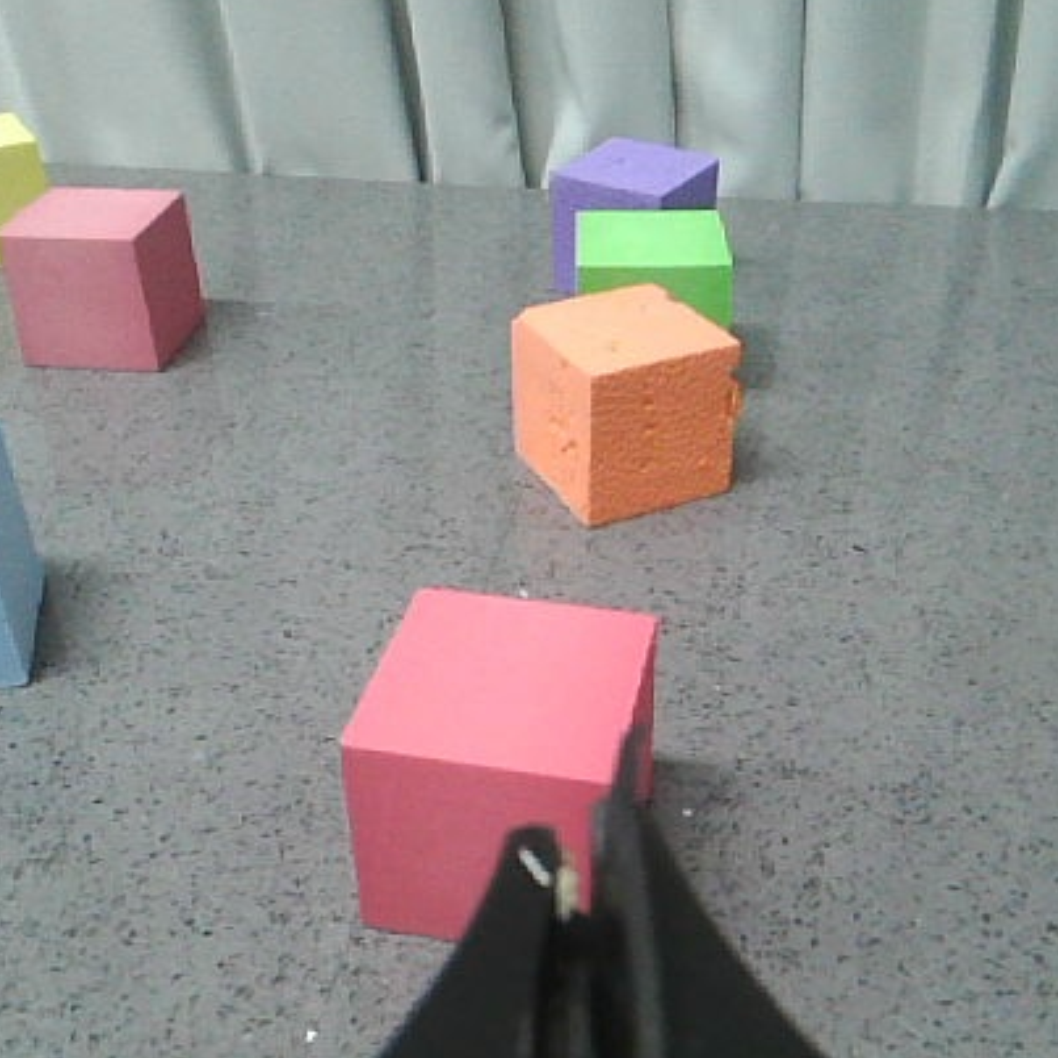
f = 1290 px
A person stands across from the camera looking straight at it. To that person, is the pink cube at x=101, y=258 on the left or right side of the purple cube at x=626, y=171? right
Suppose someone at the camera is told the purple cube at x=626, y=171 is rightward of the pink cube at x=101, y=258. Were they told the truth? yes
